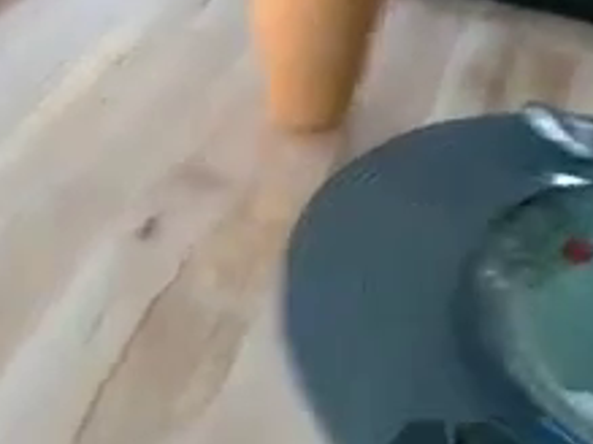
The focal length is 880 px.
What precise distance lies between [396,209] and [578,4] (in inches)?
12.53

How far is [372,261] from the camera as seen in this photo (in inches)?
17.71

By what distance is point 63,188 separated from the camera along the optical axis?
1.562 feet

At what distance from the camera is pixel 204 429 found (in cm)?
36.0

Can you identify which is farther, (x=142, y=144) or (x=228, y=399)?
(x=142, y=144)

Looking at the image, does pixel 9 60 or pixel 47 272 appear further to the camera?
pixel 9 60

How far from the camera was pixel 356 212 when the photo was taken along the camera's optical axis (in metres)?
0.479

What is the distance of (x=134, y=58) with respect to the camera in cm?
58.9

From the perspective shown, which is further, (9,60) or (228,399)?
(9,60)

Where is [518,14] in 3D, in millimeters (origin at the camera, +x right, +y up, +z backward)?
(176, 162, -700)

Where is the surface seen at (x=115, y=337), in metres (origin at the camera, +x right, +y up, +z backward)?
(-0.080, -0.052, -0.396)

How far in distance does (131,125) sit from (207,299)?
0.495 ft

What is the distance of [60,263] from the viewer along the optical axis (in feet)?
1.412

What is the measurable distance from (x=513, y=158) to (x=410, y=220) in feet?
0.326

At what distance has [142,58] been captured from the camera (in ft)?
1.938

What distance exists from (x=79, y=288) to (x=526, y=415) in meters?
0.214

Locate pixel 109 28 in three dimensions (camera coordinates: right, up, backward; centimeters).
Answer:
(-12.4, 12.8, -61.5)

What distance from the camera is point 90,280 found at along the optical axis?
424 mm

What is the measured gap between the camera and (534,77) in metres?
0.622

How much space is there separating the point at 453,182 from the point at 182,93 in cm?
17.7

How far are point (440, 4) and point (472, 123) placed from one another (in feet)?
0.572
